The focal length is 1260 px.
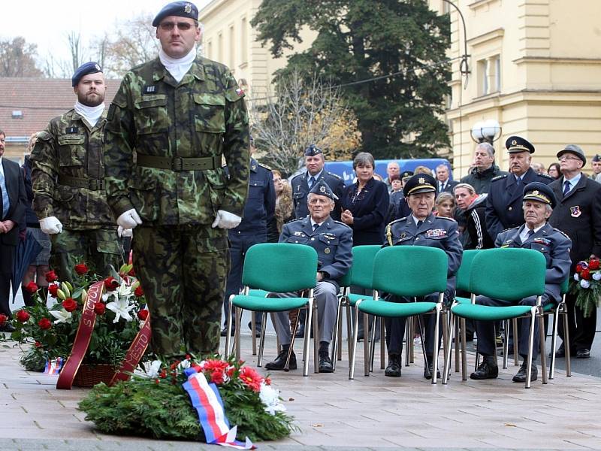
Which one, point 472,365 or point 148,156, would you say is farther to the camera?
point 472,365

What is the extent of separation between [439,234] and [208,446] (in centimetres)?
529

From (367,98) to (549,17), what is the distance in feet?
44.4

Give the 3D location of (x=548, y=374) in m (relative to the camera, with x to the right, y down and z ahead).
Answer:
(2.09, 1.25, 10.61)

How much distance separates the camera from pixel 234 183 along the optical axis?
6.88 meters

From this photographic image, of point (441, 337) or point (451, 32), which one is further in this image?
point (451, 32)

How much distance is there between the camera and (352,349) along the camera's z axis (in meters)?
10.2

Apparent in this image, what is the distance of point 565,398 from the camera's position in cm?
897

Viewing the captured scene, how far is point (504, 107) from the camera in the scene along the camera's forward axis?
117ft

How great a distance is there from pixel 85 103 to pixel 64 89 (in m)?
62.0

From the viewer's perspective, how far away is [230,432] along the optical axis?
6.02 meters

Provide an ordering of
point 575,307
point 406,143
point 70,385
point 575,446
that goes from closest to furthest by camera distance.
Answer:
point 575,446
point 70,385
point 575,307
point 406,143

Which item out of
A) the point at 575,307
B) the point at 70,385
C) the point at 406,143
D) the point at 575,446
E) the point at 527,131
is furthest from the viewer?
the point at 406,143

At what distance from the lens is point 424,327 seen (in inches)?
416

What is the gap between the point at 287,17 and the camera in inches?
1848

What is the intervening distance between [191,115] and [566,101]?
2913 centimetres

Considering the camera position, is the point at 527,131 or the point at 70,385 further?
the point at 527,131

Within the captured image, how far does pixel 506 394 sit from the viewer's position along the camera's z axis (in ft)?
30.2

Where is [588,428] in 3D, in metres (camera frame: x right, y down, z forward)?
(1.66, 1.17, 7.26)

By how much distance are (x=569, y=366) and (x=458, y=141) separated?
2850 centimetres

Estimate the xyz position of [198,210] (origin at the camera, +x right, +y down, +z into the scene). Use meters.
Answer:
(-0.55, -0.08, 6.81)

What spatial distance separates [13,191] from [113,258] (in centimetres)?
431

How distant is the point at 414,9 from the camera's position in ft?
154
